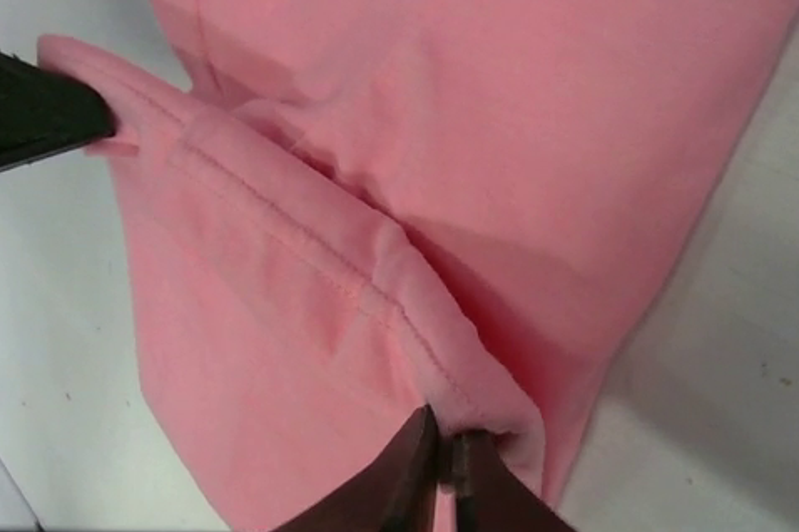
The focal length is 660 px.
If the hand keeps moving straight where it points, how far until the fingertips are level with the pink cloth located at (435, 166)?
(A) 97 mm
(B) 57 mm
B
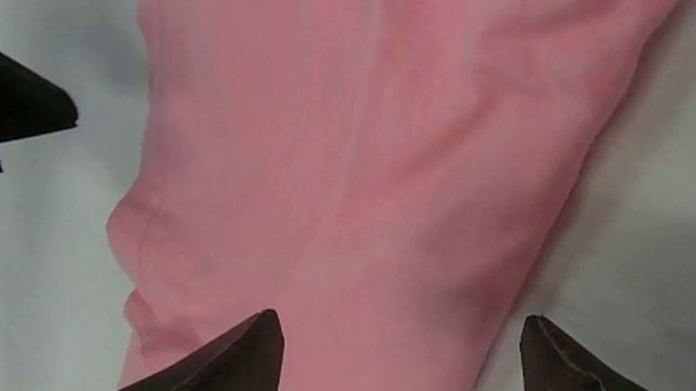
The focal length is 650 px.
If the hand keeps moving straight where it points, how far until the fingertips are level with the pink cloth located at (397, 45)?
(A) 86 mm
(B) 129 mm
A
